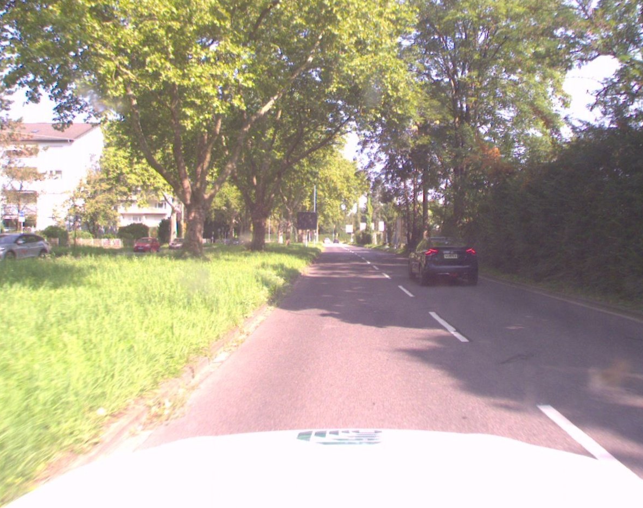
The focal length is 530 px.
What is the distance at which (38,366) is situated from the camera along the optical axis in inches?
190

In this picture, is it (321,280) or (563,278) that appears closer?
(563,278)

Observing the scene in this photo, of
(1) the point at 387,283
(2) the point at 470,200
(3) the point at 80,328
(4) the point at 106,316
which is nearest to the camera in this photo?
(3) the point at 80,328

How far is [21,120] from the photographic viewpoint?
44.0 m

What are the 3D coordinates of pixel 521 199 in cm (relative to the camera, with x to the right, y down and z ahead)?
(638, -173, 1652)

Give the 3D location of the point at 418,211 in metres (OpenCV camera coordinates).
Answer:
(8.11, -3.53, 43.50)

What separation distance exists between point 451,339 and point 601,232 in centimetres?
613

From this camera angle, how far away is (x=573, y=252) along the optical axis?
13.0 m

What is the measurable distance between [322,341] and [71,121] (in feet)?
74.3

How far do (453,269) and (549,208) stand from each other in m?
3.18

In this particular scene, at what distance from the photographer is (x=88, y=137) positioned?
65.1 meters

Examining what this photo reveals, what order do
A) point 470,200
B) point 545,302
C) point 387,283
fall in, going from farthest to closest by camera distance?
point 470,200 > point 387,283 > point 545,302

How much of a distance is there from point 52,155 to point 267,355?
209ft

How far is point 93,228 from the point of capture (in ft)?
190

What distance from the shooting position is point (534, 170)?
50.1ft

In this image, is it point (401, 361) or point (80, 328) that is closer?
point (80, 328)

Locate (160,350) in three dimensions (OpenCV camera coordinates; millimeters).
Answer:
(-1753, 1029, 5857)

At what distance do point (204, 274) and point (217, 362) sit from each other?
6.86 meters

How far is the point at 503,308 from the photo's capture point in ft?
37.8

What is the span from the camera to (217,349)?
7310mm

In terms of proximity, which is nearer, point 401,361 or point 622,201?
point 401,361

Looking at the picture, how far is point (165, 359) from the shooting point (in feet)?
18.8

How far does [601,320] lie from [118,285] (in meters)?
9.27
